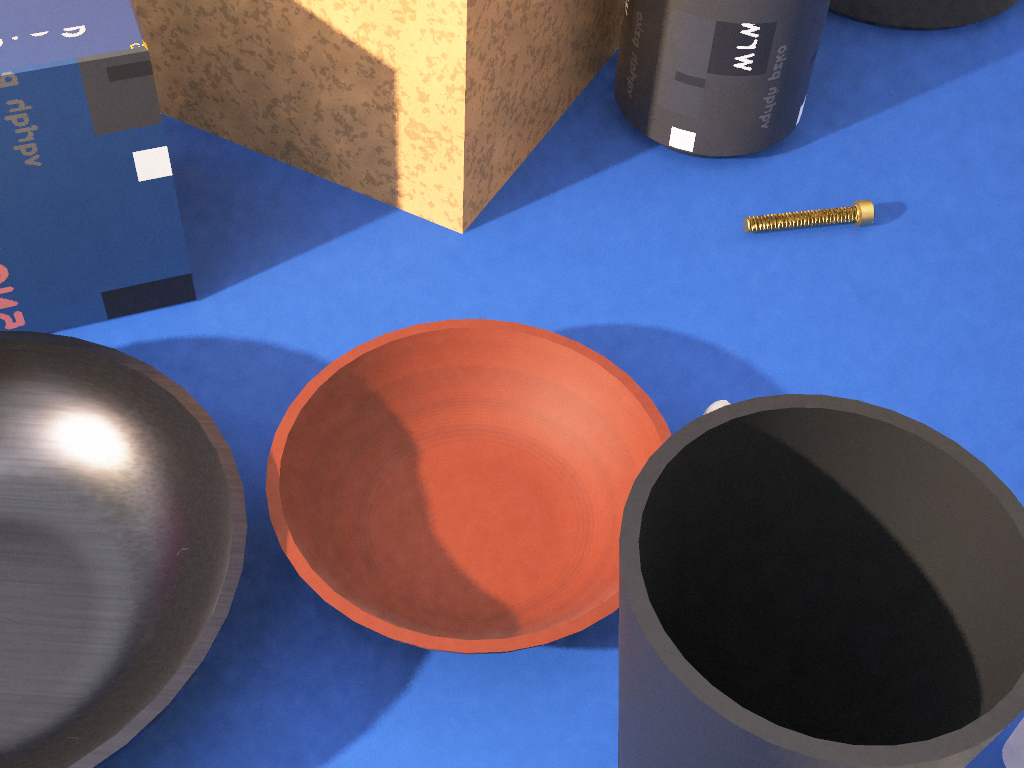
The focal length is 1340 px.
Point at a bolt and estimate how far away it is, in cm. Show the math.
Position in the image: (813, 217)
Edge pixels: (743, 226), (874, 211)
Span in pixels = sqrt((874 - 743)^2 + (226 - 211)^2) = 132 px
Real span ≈ 4.0 cm
Distance = focal length * real span / span in pixels = 1340 * 4.0 / 132 = 40.6 cm
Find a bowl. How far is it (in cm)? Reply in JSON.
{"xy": [462, 484], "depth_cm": 33.1}
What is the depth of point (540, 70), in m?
0.402
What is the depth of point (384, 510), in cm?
32.5
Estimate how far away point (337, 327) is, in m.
0.369
